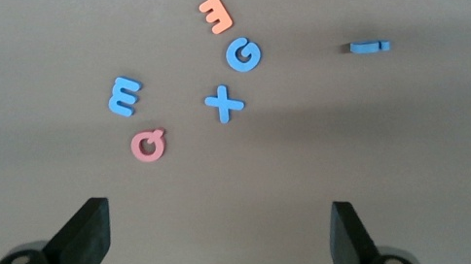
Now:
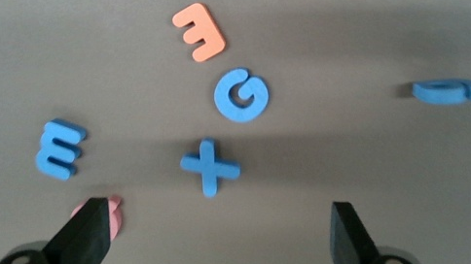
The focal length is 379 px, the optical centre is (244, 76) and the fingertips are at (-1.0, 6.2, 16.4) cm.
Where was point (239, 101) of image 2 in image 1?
[242, 58]
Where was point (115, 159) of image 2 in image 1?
[161, 101]
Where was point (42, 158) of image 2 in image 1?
[113, 102]
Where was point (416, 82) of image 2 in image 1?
[351, 42]
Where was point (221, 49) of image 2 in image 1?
[229, 26]
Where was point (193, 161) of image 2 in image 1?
[213, 99]
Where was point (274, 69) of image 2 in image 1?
[264, 37]
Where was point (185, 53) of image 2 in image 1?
[207, 29]
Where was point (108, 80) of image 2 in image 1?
[157, 48]
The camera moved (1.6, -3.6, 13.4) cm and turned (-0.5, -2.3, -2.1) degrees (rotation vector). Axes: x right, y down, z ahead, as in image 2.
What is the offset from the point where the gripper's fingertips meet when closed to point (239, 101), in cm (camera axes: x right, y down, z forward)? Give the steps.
Same point in image 1: (242, 58)
Lens distortion: small
With the camera's turn undone = (242, 58) rotated by (0.5, 2.3, 2.1) degrees = (258, 55)
Disparity in y = 55 - 101 = -46 px
Pixels from centre = 55 - 76 = -21 px
Depth = (focal length * move down - pixels from centre * move ahead) / disparity = (379 * (-3.6) - (-21) * 13.4) / (-46) = (-1364.4 - (-281.4)) / (-46) = -1083 / (-46) = 23.5 cm
Right of the camera = (x - centre x) * depth / focal length = (239 - 244) * 23.5 / 379 = -0.3 cm
Down from the camera = (y - centre y) * depth / focal length = (101 - 76) * 23.5 / 379 = 1.6 cm
From the fingertips = (right, down, depth) - fingertips = (-0.3, 1.6, 23.5) - (-1.0, 6.2, 16.4) = (0.7, -4.6, 7.1) cm
Between the fingers? no
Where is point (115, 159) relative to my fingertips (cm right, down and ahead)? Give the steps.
Same point in image 1: (161, 101)
Lens distortion: small
With the camera's turn undone = (161, 101) rotated by (0.5, 2.3, 2.1) degrees = (176, 95)
Disparity in y = 95 - 159 = -64 px
Pixels from centre = 95 - 76 = 19 px
Depth = (focal length * move down - pixels from centre * move ahead) / disparity = (379 * (-3.6) - 19 * 13.4) / (-64) = (-1364.4 - 254.6) / (-64) = -1619 / (-64) = 25.3 cm
Right of the camera = (x - centre x) * depth / focal length = (115 - 244) * 25.3 / 379 = -8.6 cm
Down from the camera = (y - centre y) * depth / focal length = (159 - 76) * 25.3 / 379 = 5.5 cm
From the fingertips = (right, down, depth) - fingertips = (-8.6, 5.5, 25.3) - (-1.0, 6.2, 16.4) = (-7.6, -0.7, 8.9) cm
Between the fingers? no
